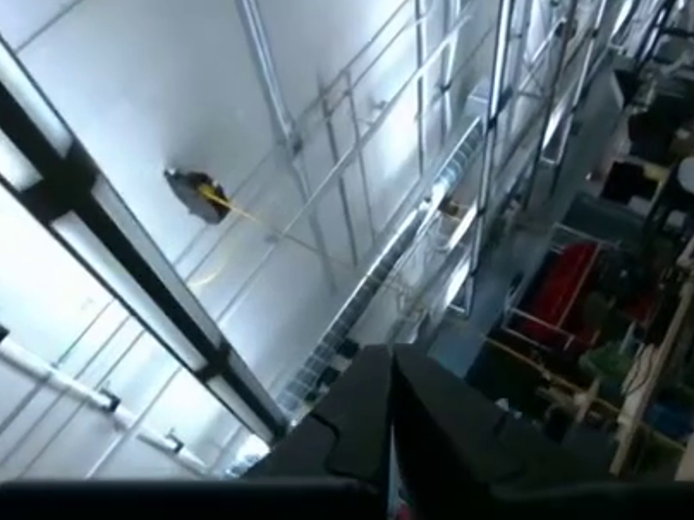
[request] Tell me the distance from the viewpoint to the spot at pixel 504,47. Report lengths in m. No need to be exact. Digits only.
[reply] 4.8
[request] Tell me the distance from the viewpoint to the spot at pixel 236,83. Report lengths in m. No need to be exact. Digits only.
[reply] 2.8
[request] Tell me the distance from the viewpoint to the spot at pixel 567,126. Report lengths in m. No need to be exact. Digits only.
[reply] 5.4
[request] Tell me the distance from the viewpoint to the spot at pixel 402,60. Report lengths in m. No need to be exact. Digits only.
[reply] 4.0
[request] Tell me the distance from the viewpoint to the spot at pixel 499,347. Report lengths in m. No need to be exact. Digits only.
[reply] 5.0
